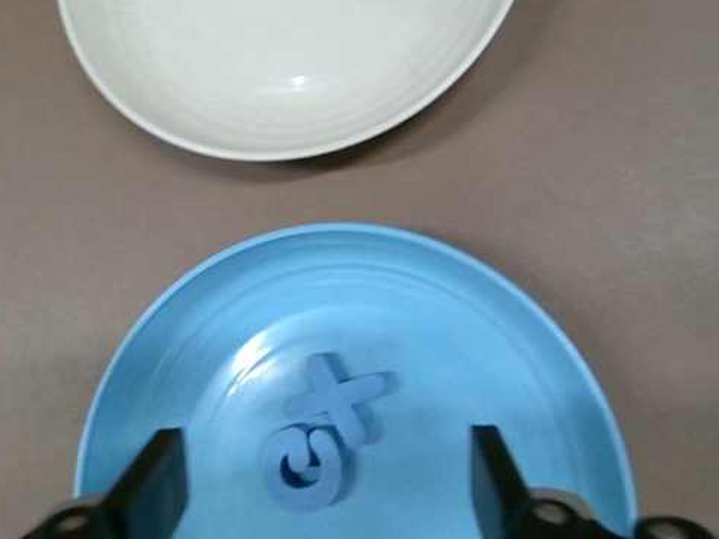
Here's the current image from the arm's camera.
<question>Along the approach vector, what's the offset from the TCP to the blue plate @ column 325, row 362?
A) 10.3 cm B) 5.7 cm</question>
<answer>B</answer>
